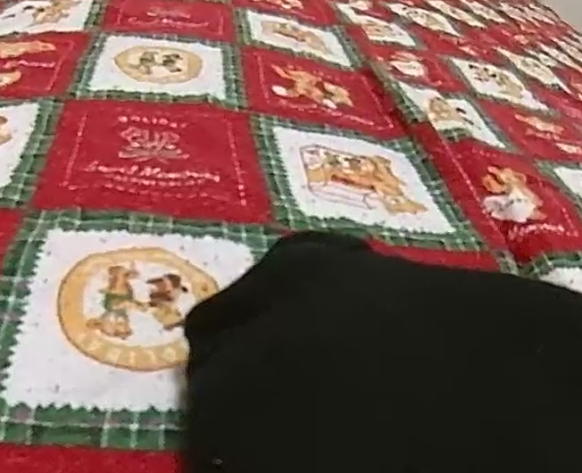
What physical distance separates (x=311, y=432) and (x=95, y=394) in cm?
6.0

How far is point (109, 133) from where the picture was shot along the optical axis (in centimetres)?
23.8

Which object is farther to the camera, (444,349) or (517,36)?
(517,36)

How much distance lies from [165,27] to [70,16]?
7.1 centimetres

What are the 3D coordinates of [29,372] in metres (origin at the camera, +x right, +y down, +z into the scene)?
(-0.071, 0.034, 0.133)

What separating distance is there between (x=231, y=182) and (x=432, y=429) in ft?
0.465

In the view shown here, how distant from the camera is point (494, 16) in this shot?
0.759 m

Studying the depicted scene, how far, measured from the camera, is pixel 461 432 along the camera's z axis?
0.113 m

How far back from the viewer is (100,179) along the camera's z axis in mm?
208

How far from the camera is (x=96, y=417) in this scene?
0.418ft

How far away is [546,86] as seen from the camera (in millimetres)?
494

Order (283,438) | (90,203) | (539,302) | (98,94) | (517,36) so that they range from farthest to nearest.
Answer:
(517,36) > (98,94) > (90,203) > (539,302) > (283,438)

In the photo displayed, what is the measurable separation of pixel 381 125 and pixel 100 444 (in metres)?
0.243

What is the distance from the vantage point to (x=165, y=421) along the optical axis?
131 millimetres

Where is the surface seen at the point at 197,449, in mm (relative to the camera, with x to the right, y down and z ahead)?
(-22, 48, 117)

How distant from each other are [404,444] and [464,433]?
1.5 centimetres

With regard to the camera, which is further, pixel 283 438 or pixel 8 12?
pixel 8 12

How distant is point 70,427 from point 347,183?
16.5 cm

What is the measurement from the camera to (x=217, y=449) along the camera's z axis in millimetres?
114

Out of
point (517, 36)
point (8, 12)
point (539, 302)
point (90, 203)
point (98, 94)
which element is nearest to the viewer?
point (539, 302)

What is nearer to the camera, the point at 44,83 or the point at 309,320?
the point at 309,320

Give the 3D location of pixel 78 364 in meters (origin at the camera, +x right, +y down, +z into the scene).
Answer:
(-0.058, 0.033, 0.138)

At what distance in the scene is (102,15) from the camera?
0.356 metres
